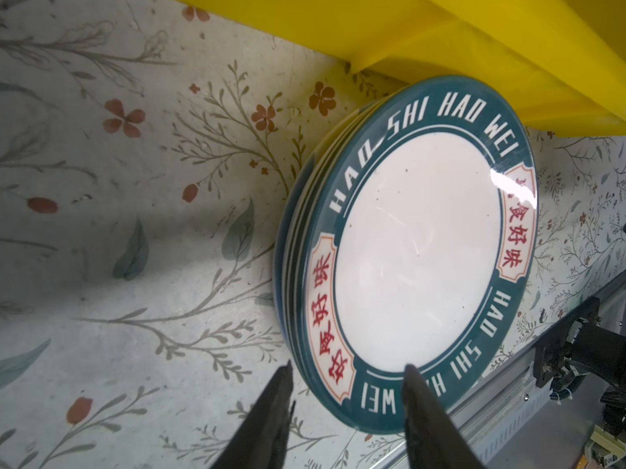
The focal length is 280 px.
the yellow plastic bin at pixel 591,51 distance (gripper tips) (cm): 14.8
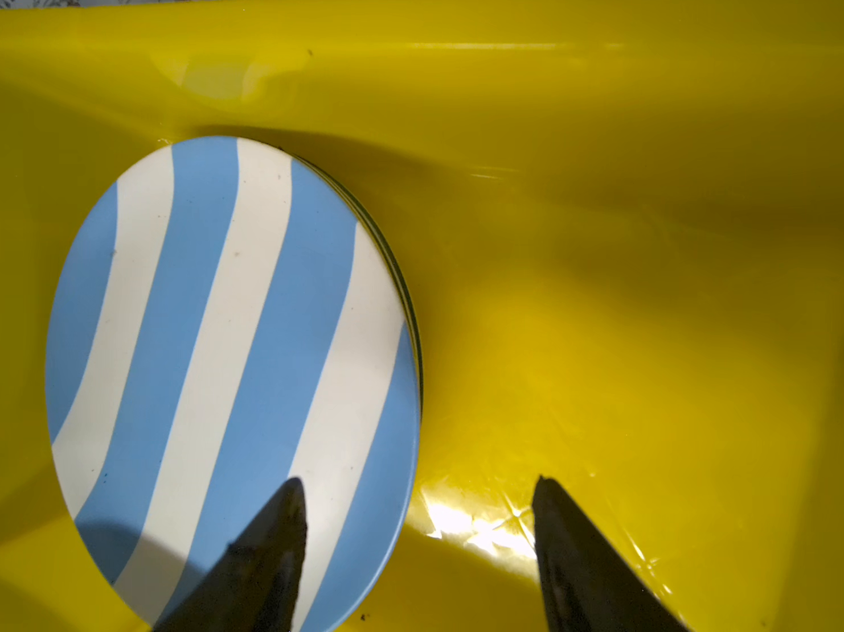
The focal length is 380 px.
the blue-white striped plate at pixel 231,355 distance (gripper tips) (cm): 10.6
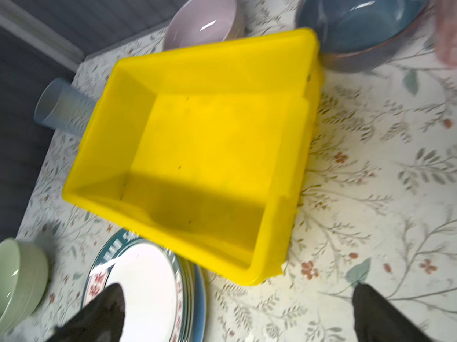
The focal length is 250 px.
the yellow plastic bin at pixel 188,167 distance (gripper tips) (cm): 32.3
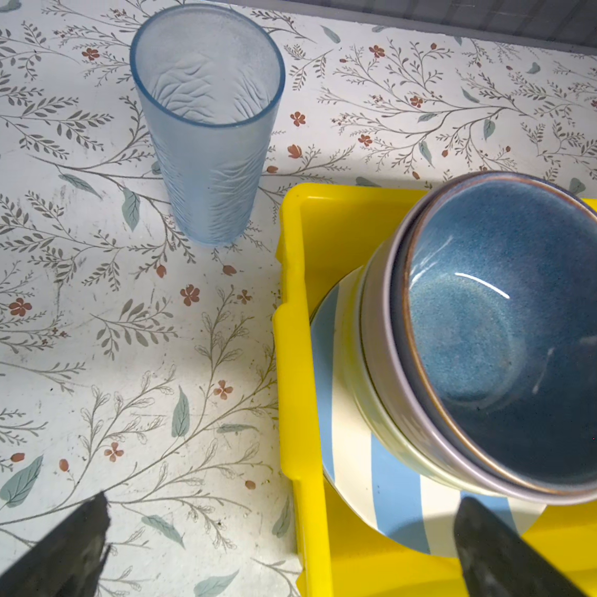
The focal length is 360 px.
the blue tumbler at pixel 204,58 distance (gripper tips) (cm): 24.9
